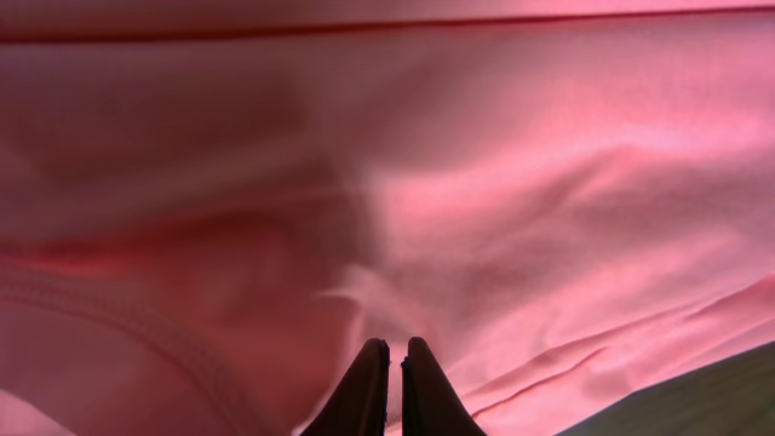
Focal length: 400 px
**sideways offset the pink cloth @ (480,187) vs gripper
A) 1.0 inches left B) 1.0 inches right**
B

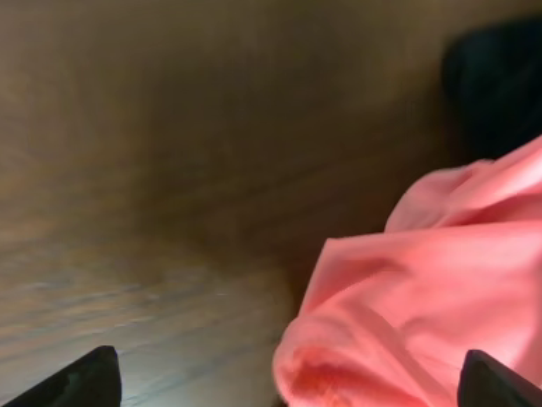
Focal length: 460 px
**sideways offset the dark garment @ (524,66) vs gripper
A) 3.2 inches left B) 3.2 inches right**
B

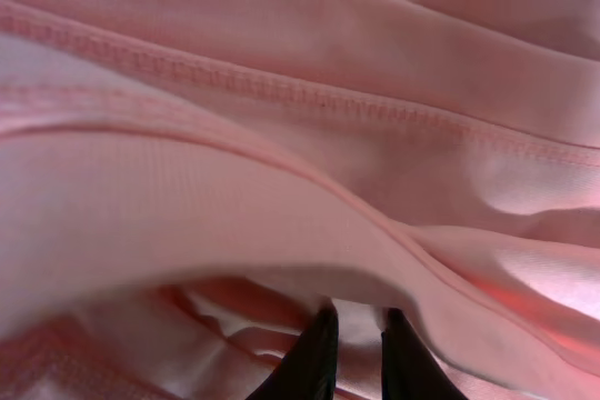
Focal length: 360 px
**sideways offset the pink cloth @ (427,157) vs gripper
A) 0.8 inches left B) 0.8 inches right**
B

